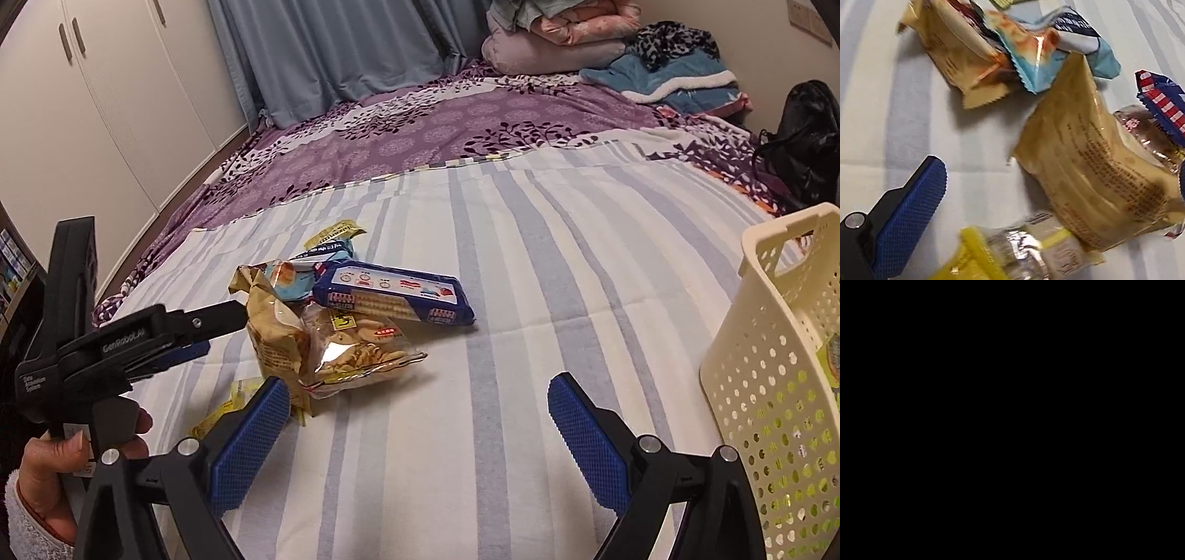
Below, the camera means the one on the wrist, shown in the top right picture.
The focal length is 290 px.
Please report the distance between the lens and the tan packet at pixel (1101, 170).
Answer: roughly 0.128 m
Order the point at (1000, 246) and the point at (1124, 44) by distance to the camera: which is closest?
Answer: the point at (1000, 246)
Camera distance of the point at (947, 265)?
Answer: roughly 0.141 m
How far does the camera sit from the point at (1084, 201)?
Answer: roughly 0.138 m
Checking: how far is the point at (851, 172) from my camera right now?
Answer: roughly 0.148 m
